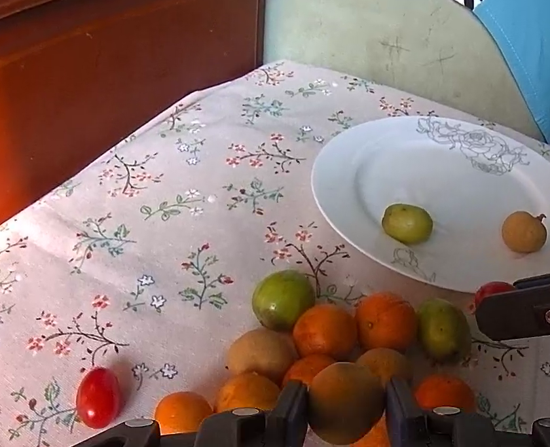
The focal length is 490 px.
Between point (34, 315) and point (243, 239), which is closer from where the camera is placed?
point (34, 315)

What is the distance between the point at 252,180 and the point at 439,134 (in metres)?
0.162

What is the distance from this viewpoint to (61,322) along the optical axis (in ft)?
0.827

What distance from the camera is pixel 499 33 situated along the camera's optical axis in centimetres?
37.3

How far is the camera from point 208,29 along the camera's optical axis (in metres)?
0.442

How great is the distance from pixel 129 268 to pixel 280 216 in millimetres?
104

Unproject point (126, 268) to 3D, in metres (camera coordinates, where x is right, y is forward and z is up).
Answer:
(-0.090, 0.285, -0.025)

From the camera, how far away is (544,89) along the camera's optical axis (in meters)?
0.378

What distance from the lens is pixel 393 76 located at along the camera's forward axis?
0.465 meters

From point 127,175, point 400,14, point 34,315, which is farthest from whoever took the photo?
point 400,14

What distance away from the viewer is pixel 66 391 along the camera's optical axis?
0.218 meters

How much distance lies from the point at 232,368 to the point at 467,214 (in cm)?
19.8

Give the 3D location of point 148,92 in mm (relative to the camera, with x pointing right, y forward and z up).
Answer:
(-113, 413, 116)

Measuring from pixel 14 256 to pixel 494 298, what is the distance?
28.6 cm

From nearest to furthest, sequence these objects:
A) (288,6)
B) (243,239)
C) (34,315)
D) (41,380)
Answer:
(41,380) < (34,315) < (243,239) < (288,6)

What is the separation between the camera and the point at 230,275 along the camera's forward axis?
0.281 metres

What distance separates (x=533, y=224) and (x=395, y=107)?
202mm

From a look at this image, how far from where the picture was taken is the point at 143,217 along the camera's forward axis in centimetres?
32.5

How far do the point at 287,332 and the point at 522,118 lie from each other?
0.316 m

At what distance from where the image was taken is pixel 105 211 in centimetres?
32.9

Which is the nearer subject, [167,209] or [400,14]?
[167,209]

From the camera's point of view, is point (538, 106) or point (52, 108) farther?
point (538, 106)

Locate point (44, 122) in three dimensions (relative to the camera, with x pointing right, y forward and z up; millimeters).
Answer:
(-174, 334, 78)
